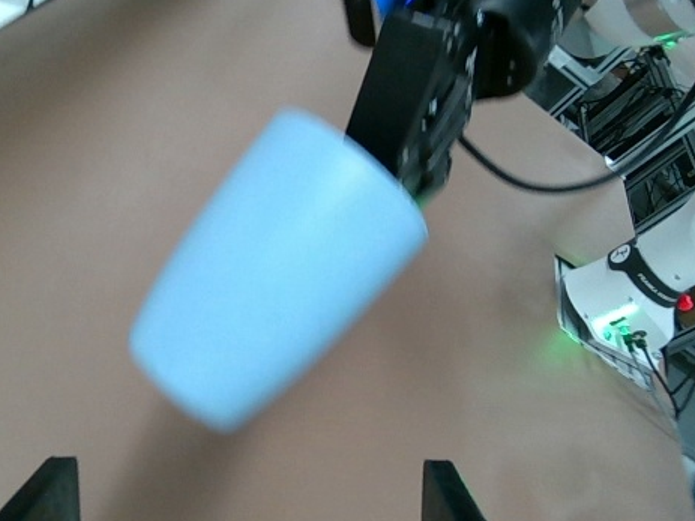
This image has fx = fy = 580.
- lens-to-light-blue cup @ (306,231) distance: 23 cm
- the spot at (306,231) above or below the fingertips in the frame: above
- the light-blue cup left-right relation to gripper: right
